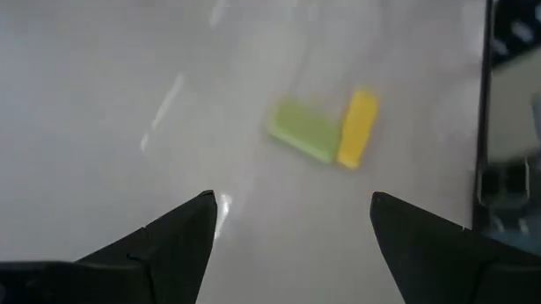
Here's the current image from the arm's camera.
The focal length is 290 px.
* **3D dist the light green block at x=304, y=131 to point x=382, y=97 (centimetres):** 11
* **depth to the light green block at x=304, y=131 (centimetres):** 25
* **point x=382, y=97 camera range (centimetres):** 31
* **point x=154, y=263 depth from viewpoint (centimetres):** 6
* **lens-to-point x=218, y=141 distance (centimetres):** 23
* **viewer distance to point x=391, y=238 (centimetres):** 9
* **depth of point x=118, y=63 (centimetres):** 22
